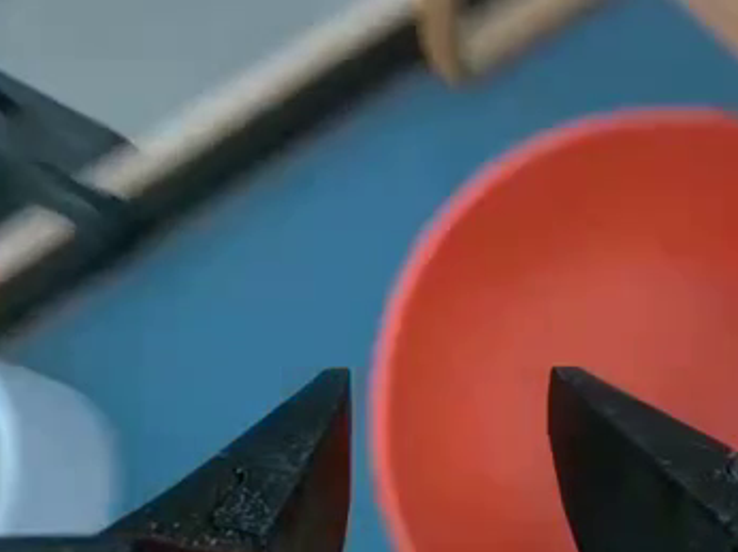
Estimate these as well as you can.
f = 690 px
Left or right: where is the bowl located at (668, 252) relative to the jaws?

right

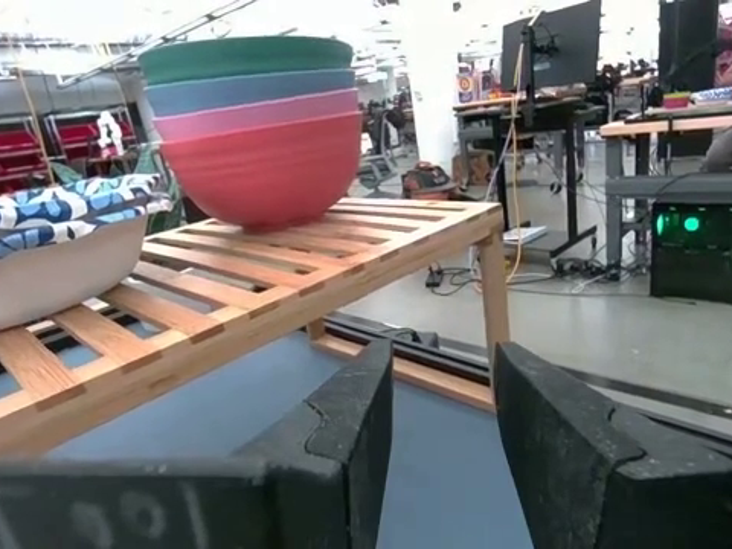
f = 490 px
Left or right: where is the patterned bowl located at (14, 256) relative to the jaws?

left

